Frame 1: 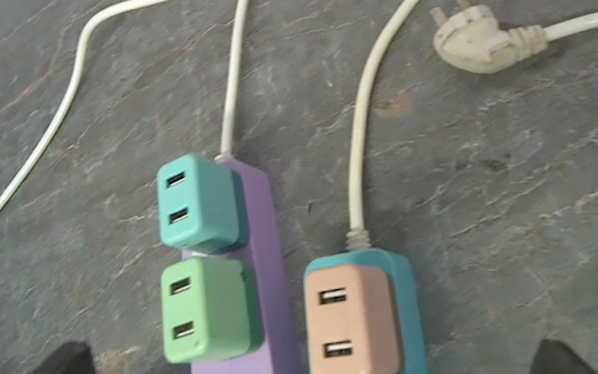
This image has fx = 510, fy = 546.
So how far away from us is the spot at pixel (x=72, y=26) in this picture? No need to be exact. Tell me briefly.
Approximately 0.48 m.
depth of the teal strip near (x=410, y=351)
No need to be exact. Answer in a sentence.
That's 0.26 m.
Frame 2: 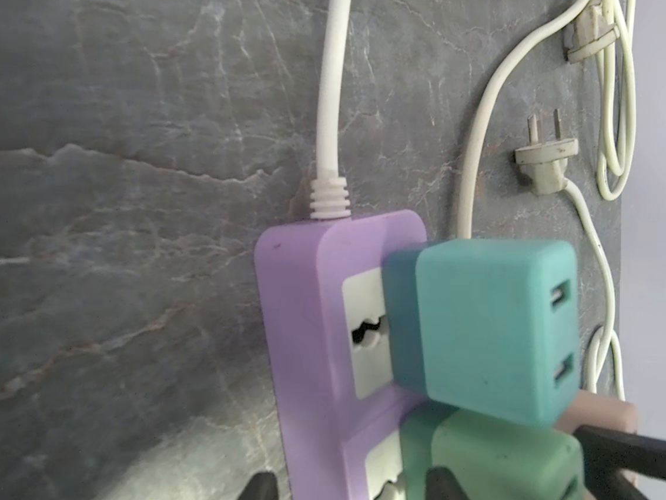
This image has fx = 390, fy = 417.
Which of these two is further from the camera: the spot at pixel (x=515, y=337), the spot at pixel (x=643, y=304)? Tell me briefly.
the spot at pixel (x=643, y=304)
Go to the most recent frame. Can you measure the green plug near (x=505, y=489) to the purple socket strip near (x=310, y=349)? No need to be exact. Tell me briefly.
approx 0.06 m
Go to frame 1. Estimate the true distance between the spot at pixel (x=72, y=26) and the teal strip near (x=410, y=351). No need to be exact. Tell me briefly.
Roughly 0.41 m.
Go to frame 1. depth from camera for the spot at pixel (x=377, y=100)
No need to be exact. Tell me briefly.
Approximately 0.31 m.
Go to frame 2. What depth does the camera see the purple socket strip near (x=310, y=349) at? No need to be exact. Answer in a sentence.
It's 0.11 m away.
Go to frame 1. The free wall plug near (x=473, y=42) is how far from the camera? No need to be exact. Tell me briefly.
About 0.26 m.
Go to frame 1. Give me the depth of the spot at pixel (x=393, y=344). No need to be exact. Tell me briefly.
Around 0.23 m.
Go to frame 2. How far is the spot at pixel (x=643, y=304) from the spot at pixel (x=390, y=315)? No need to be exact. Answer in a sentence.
It's about 0.47 m.
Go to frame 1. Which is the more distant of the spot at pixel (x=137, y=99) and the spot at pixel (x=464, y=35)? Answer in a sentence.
The spot at pixel (x=137, y=99) is further.
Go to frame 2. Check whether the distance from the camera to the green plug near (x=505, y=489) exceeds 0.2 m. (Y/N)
N.
